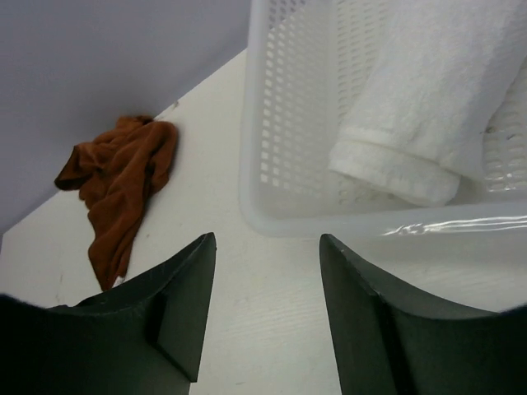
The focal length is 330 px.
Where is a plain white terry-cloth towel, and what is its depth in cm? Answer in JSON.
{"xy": [453, 55], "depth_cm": 20.3}
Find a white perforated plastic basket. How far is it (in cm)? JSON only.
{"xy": [314, 48], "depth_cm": 35.5}
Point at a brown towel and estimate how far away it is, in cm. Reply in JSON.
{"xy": [116, 170], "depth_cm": 51.6}
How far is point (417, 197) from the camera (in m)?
0.214
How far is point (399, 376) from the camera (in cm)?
6.5
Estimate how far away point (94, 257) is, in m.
0.495
